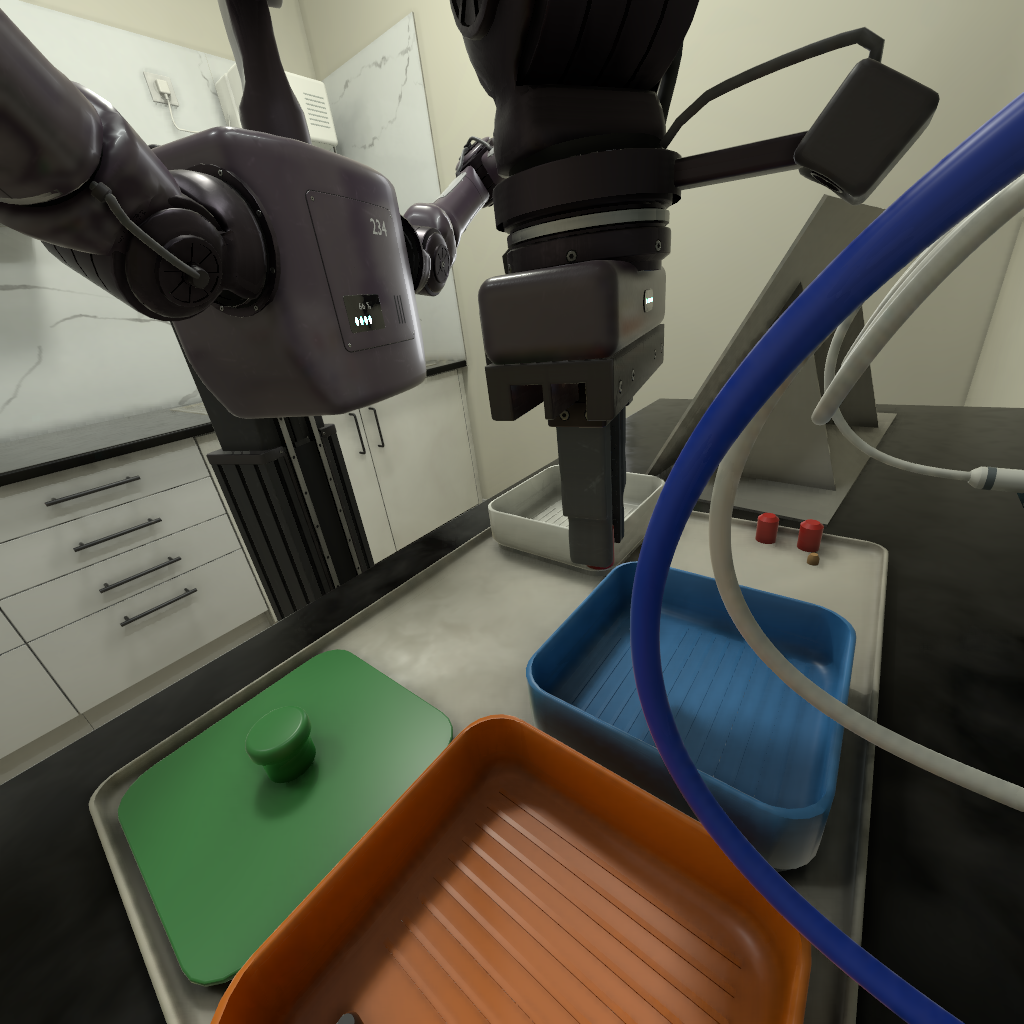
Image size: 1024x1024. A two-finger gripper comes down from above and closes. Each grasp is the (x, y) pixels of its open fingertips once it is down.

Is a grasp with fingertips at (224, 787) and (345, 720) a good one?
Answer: Yes

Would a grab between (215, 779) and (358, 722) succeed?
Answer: Yes

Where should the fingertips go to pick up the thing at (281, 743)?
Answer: [[235, 790], [336, 723]]

